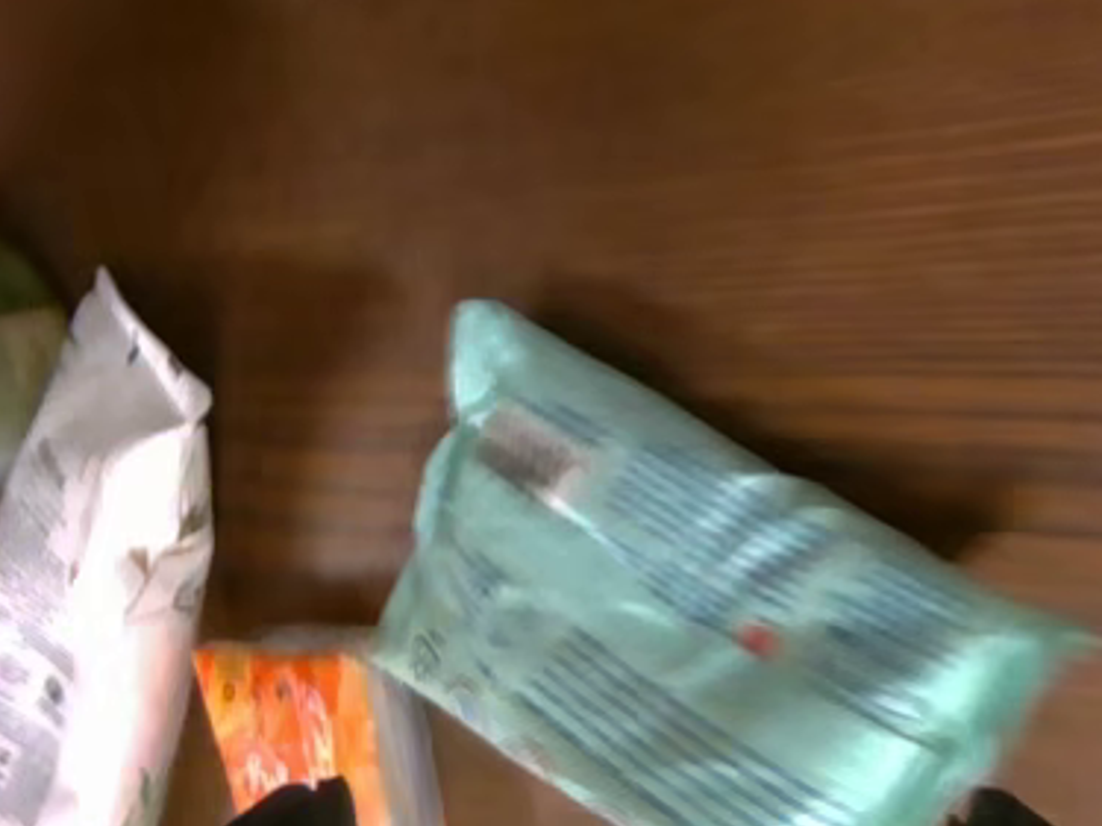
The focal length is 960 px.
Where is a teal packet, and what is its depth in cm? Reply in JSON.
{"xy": [686, 633], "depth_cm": 16.5}
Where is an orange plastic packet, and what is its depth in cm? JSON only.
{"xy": [315, 718], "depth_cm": 21.8}
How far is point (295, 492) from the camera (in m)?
0.237
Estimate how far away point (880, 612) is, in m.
0.152
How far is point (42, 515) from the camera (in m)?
0.224
